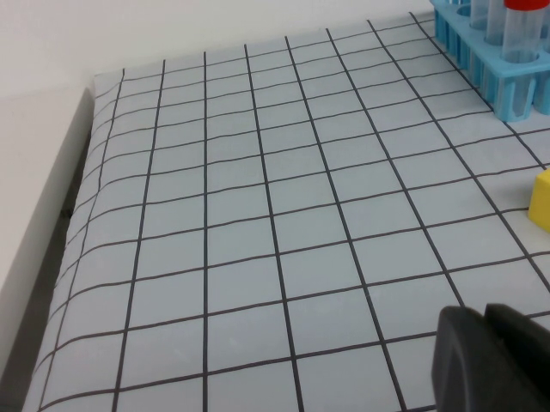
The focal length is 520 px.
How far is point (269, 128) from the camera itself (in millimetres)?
457

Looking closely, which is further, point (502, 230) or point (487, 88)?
point (487, 88)

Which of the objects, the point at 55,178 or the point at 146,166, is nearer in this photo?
the point at 146,166

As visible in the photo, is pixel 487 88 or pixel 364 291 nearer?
pixel 364 291

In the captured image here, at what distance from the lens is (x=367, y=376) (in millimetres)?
261

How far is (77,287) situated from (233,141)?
180 millimetres

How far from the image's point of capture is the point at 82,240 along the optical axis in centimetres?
38.6

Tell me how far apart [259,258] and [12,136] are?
346 mm

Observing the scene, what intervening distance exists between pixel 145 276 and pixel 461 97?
0.299 m

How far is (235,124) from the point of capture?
471 millimetres

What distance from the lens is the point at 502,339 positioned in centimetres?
9.6

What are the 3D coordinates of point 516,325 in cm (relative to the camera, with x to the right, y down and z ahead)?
(4.6, 2.2, 10.2)

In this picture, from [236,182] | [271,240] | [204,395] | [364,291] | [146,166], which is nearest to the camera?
[204,395]

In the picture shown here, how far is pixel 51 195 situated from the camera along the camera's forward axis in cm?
46.5

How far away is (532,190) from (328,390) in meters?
0.194

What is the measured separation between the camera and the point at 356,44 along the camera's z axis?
0.561 meters

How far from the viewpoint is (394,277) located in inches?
12.02

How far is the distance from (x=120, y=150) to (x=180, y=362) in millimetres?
246

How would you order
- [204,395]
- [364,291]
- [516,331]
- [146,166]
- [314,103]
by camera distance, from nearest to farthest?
[516,331]
[204,395]
[364,291]
[146,166]
[314,103]

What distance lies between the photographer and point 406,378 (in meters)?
0.257

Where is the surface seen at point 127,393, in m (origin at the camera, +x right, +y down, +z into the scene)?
(-0.077, 0.094, 0.274)

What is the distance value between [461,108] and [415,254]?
6.89 inches

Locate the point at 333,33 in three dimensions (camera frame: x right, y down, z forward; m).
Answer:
(0.064, -0.201, 0.593)
